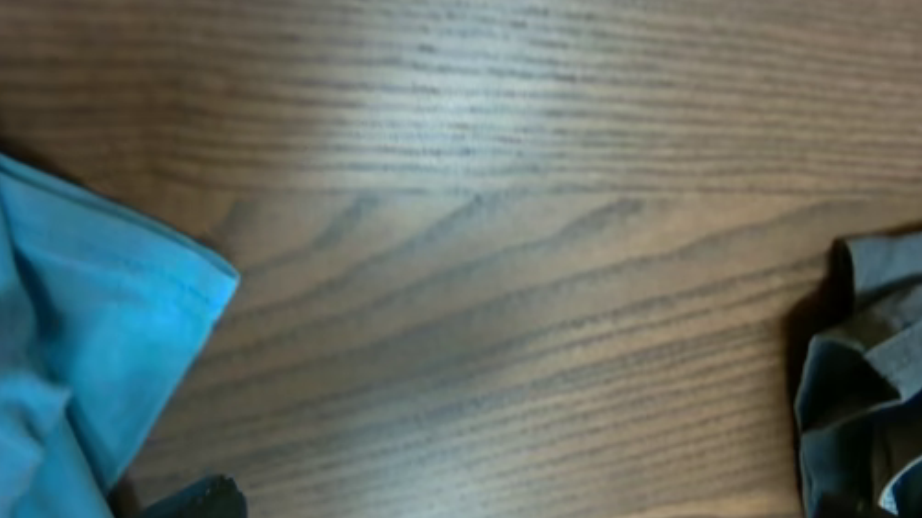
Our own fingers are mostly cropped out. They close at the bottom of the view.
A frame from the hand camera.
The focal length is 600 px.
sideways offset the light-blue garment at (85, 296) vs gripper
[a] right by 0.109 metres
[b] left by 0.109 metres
[b]
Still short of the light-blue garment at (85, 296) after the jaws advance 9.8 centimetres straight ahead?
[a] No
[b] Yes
[a]
